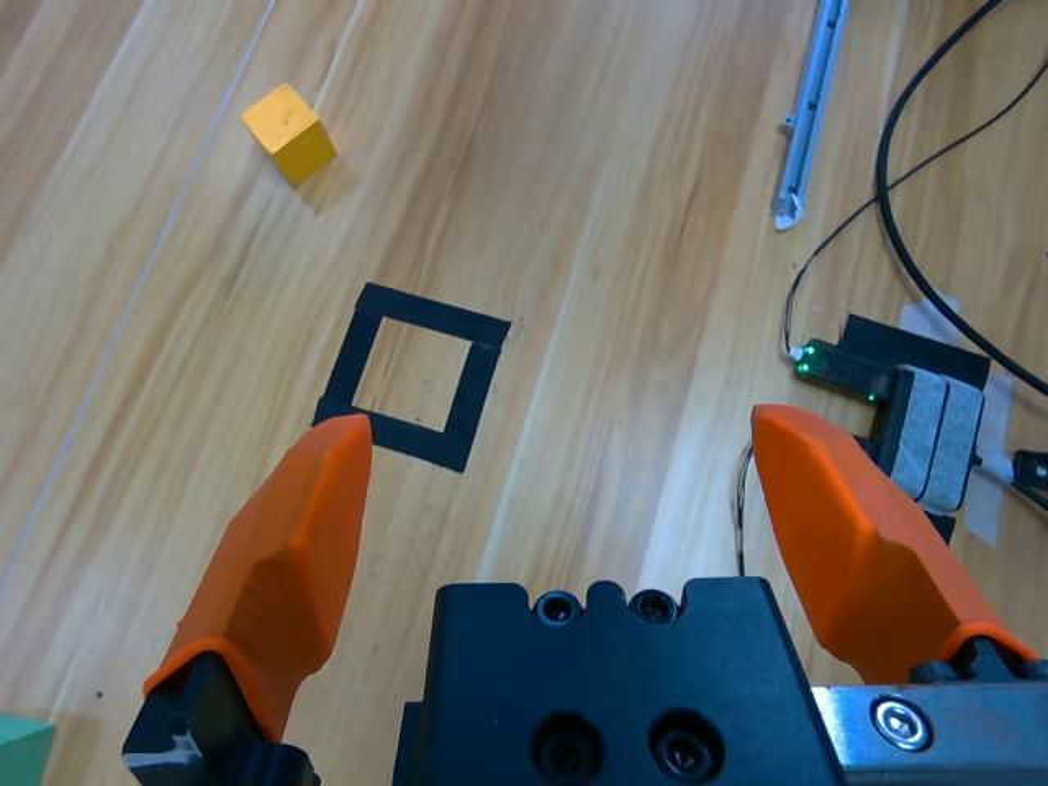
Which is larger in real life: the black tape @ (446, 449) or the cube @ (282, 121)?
black tape
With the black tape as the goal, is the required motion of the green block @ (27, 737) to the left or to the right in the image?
right
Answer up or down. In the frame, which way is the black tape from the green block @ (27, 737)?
up
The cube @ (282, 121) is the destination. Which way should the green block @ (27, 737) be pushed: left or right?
right
